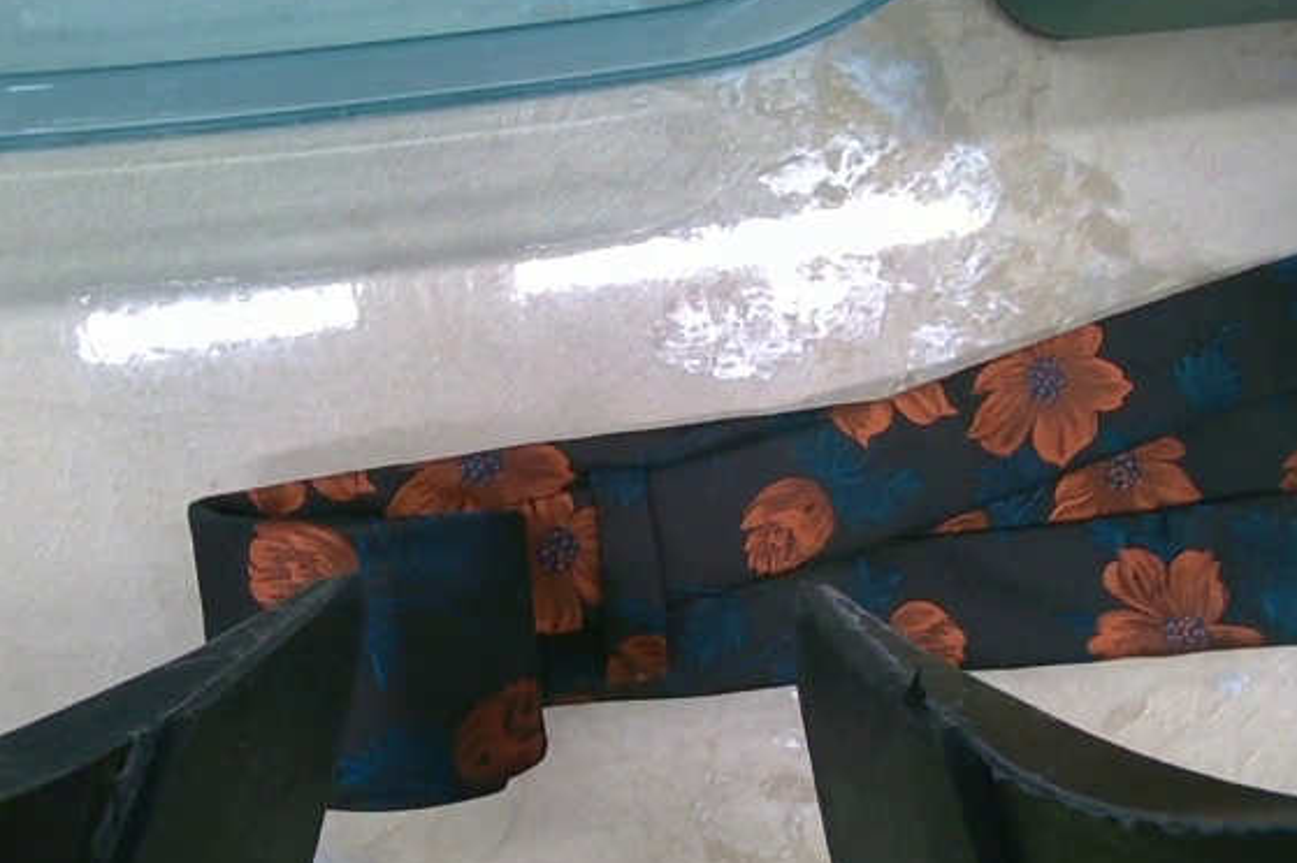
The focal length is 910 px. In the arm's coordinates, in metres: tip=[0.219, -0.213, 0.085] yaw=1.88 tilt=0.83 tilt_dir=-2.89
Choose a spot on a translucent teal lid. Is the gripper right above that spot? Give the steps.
Translucent teal lid: pixel (35, 19)
Going straight down, the gripper lands at: (569, 559)
Gap right in the picture: about -0.123 m
Gap up in the picture: about 0.123 m
Picture right, in the arm's axes = (cos(yaw), sin(yaw)) = (cos(1.88), sin(1.88)) = (-0.304, 0.953)
Picture up, in the arm's axes = (-sin(yaw), cos(yaw)) = (-0.953, -0.304)
Move = gap right * picture right + gap up * picture up = -0.123 * (-0.304, 0.953) + 0.123 * (-0.953, -0.304) = (-0.080, -0.155) m
Target = tip + move = (0.219, -0.213) + (-0.080, -0.155) = (0.139, -0.368) m
Length of the move = sqrt((-0.080)^2 + (-0.155)^2) = 0.174 m
Lined up (within 0.02 m)? 0.174 >= 0.02, so no
